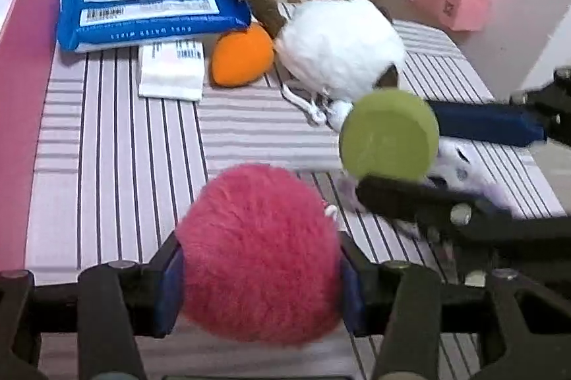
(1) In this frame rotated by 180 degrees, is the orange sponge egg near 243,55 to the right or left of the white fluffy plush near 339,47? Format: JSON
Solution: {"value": "right"}
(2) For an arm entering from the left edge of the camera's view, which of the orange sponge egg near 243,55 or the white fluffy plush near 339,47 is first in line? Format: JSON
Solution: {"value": "the orange sponge egg"}
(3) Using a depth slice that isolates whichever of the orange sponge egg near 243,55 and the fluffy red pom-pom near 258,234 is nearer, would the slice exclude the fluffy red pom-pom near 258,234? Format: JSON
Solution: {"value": "no"}
